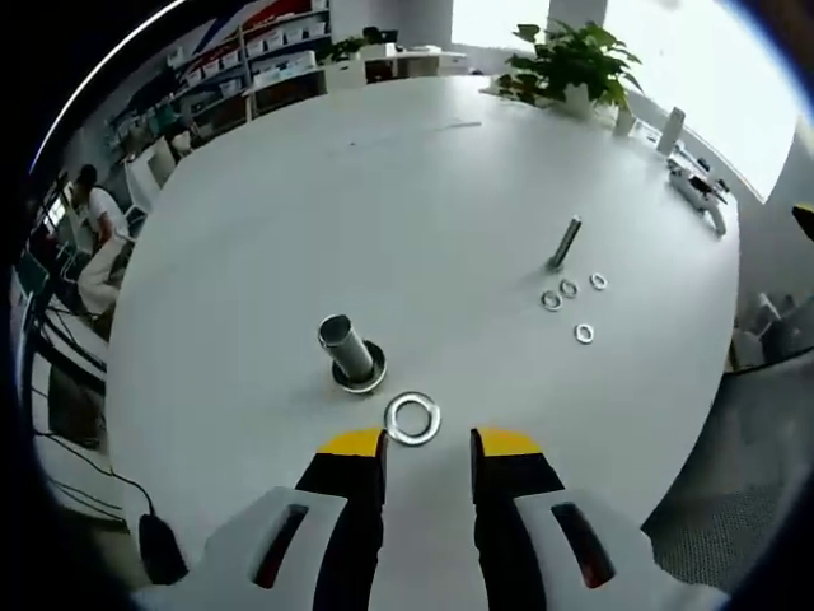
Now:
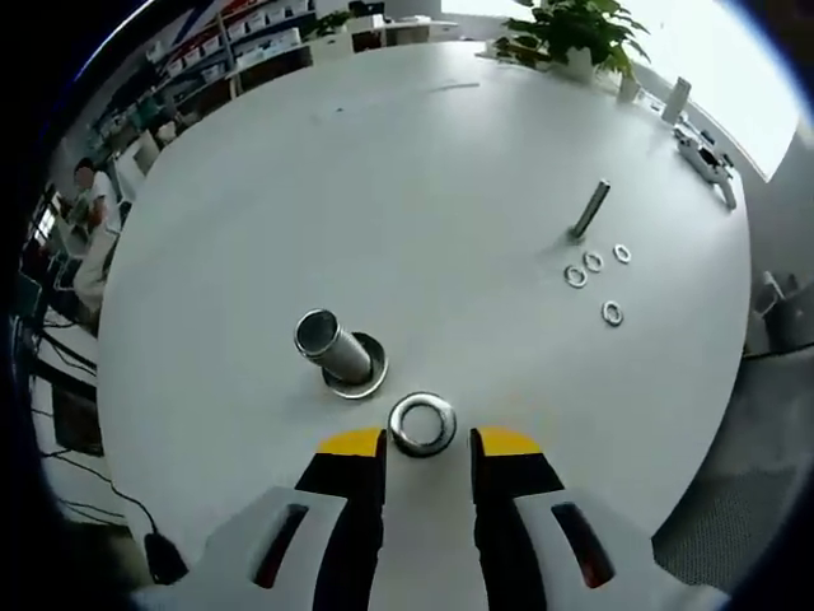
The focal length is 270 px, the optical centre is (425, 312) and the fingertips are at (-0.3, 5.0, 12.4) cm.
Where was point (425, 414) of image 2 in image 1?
[415, 410]
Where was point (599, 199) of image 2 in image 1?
[572, 234]
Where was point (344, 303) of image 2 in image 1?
[351, 311]
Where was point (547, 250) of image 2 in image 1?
[528, 277]
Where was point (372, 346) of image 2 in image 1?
[374, 351]
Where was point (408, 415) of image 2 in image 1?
[402, 410]
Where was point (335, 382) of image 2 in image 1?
[342, 378]
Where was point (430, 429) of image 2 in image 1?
[419, 423]
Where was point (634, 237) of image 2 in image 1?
[612, 266]
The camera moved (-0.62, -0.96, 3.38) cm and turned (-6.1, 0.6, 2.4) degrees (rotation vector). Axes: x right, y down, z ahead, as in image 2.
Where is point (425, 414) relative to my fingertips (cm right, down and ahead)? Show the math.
Match in image 1: (415, 410)
Lens distortion: small
Corrected for the turn = (415, 410) rotated by (6.1, -0.6, -2.4) degrees = (416, 379)
Shift in y = 379 − 414 = -35 px
Pixels from centre = 379 − 312 = 67 px
Depth = (focal length × move down − pixels from centre × move ahead) ÷ shift = (270 × (-0.96) − 67 × 3.38) ÷ (-35) = (-259.2 − 226.46) ÷ (-35) = -485.66 ÷ (-35) = 13.9 cm
Right of the camera ≈ 0.0 cm
Down from the camera ≈ 5.5 cm
From the fingertips = (right, down, depth) − fingertips = (0.0, 5.5, 13.9) − (-0.3, 5.0, 12.4) = (0.3, 0.5, 1.5) cm
Between the fingers? maybe
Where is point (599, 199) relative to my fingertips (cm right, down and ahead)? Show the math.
Match in image 1: (572, 234)
Lens distortion: too large to triangulate
Estimated depth ≈ 14.2 cm
Right of the camera ≈ 11.7 cm
Down from the camera ≈ -7.6 cm
From the fingertips = (right, down, depth) − fingertips = (11.7, -7.6, 14.2) − (-0.3, 5.0, 12.4) = (12.0, -12.6, 1.8) cm
Between the fingers? no
